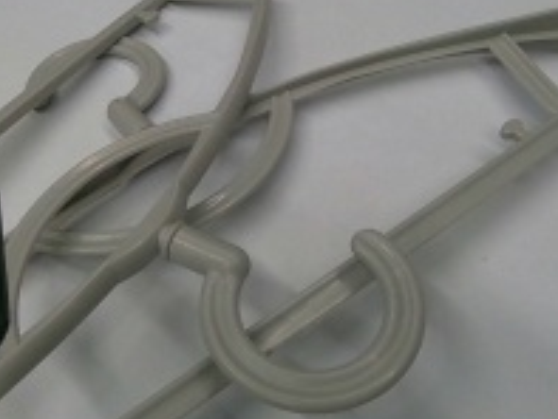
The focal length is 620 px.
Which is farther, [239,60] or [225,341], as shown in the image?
[239,60]

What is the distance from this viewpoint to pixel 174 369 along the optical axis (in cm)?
20.6

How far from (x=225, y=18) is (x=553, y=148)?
0.550ft

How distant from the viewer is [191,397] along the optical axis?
0.19 meters

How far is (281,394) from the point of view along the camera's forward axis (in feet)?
0.56

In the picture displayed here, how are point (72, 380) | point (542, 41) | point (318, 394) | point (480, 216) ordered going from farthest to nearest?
point (542, 41) > point (480, 216) > point (72, 380) > point (318, 394)

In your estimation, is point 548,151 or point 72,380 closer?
point 72,380

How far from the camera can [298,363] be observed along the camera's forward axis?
0.682ft

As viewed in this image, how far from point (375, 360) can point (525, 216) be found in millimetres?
101

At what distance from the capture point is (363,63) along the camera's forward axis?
0.919 ft

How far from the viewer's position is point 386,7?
31.4 cm

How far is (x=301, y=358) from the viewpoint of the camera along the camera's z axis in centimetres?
20.9

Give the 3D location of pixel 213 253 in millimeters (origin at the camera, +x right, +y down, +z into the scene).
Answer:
(-20, 13, 192)

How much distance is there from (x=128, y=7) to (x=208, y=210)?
5.69 inches

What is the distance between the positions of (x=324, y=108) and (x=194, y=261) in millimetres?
111

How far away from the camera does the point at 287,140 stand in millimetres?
250

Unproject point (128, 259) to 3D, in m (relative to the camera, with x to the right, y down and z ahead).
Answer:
(-0.054, 0.018, 0.220)
